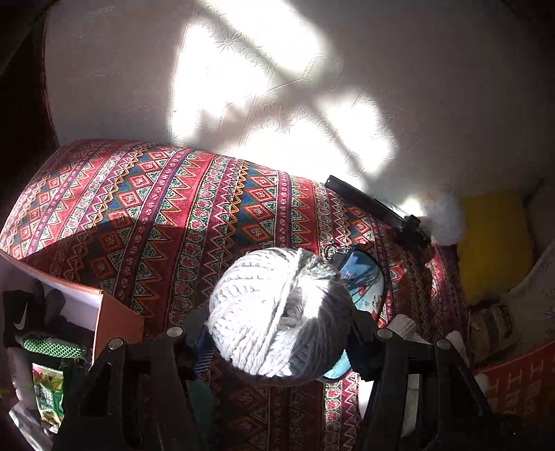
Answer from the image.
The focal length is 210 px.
**At what distance from the camera does the orange cardboard box seen at [117, 312] appear? No need to be exact. Use a full sentence.**
From the viewpoint of this photo, the orange cardboard box seen at [117, 312] is 13 cm away.

**Depth to the surface at [207, 209], please. No need to be exact. Use a full sentence.**
The depth at the surface at [207, 209] is 32 cm.

**Give me the range from the camera to the surface at [353, 323]. No need to be exact. Use a full sentence.**
The surface at [353, 323] lies at roughly 8 cm from the camera.

**How far does the surface at [289, 99] lie from the point of view of this shot? No need to be exact. Use a full sentence.**
Relative to the camera, the surface at [289, 99] sits at a depth of 34 cm.

**Find the distance between the red patterned woven cloth seen at [145, 208] and the camera. No need to be exact. Use a full sentence.**
The red patterned woven cloth seen at [145, 208] appears at a camera distance of 28 cm.

**The surface at [347, 253] is how far from the camera? No need to be exact. Use a full sentence.**
The surface at [347, 253] appears at a camera distance of 33 cm.

